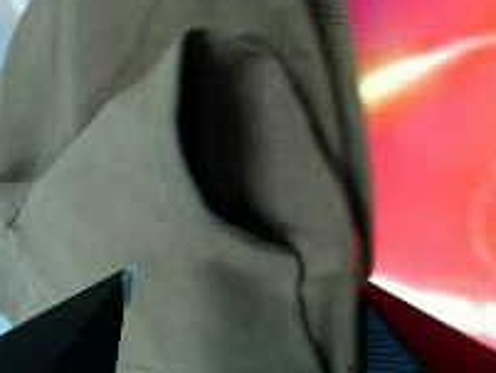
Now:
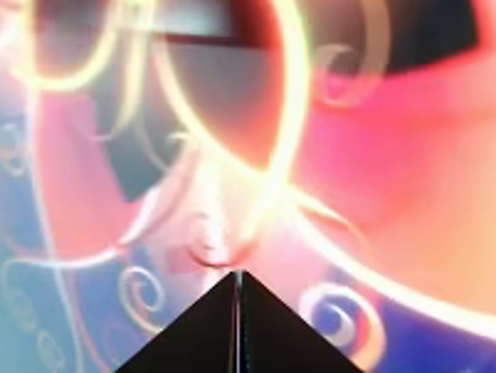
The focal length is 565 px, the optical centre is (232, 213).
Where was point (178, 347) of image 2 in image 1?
on the gripper
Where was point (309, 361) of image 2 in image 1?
on the gripper
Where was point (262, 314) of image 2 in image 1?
on the gripper
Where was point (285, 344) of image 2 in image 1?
on the gripper
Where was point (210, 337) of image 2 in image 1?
on the gripper
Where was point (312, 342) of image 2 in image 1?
on the gripper
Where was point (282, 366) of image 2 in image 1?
on the gripper
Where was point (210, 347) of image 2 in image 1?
on the gripper
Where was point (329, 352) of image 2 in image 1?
on the gripper
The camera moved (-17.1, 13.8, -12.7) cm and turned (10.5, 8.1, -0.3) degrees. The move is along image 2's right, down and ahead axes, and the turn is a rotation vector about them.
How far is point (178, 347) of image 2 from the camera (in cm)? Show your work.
Same point in image 1: it moves with the camera, so can't triangulate
Estimated depth ≈ 13.9 cm
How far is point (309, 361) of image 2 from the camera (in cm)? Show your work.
Same point in image 1: it moves with the camera, so can't triangulate
Estimated depth ≈ 13.2 cm
